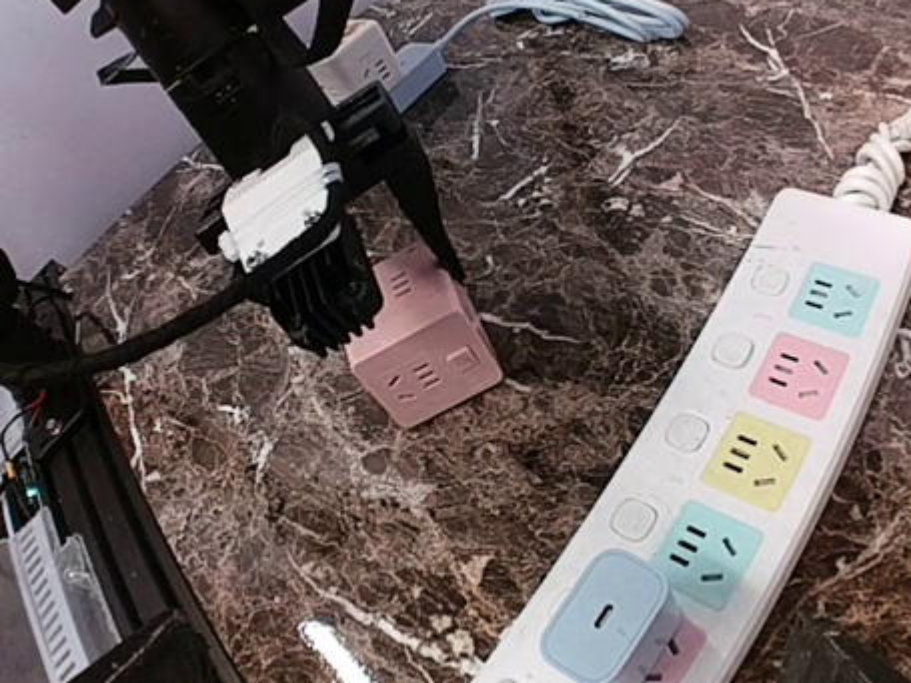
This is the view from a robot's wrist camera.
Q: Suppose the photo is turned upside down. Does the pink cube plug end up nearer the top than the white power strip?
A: no
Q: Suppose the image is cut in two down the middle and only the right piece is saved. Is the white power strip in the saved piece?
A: yes
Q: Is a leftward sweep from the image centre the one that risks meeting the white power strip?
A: no
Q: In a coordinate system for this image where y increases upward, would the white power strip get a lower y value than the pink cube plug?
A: yes
